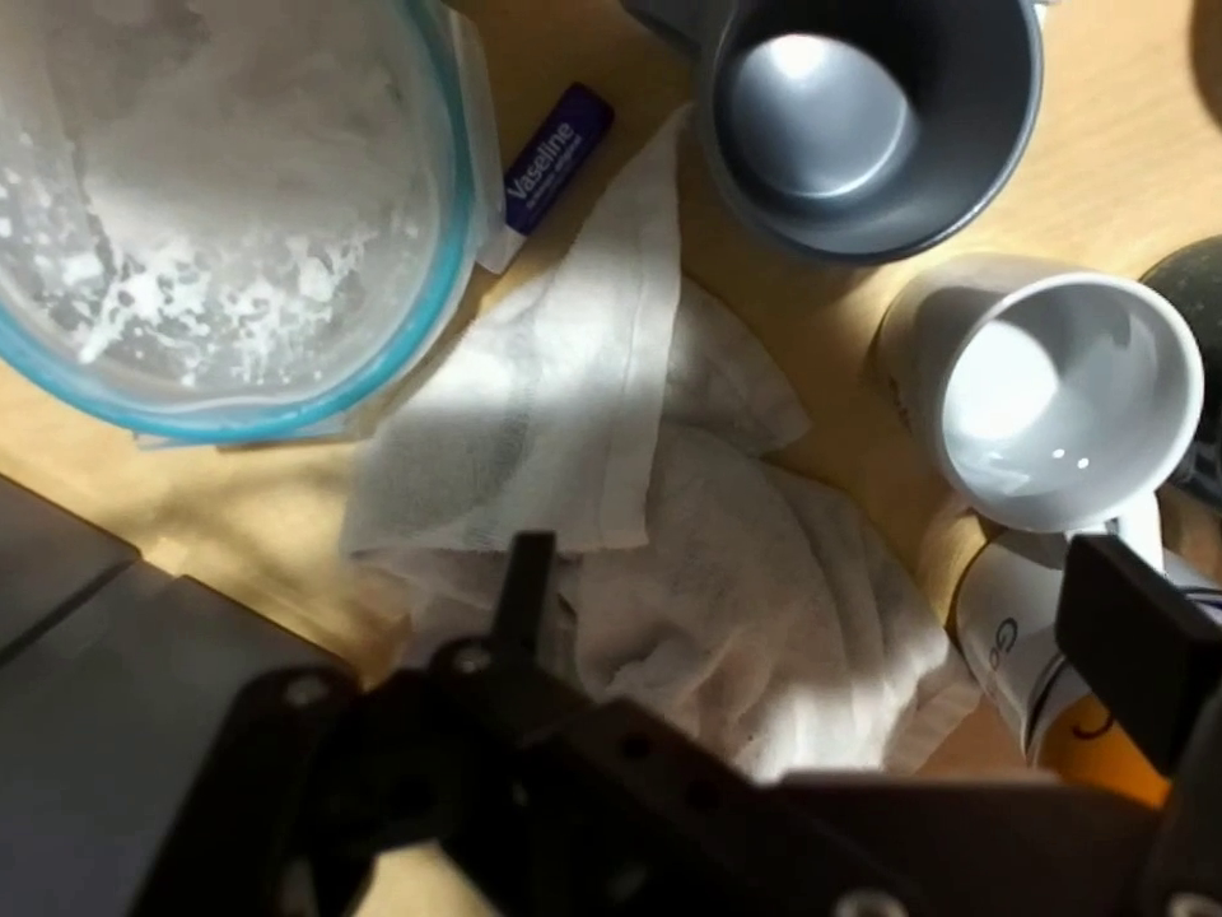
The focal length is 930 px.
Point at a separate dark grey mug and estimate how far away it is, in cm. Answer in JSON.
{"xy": [870, 99], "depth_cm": 31.6}
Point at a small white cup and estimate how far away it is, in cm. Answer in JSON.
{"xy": [1039, 358], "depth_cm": 34.1}
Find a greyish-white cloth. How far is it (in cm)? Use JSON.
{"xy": [598, 415], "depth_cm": 31.3}
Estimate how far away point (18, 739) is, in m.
0.270
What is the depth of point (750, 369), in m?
0.352
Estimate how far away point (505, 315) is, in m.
0.345
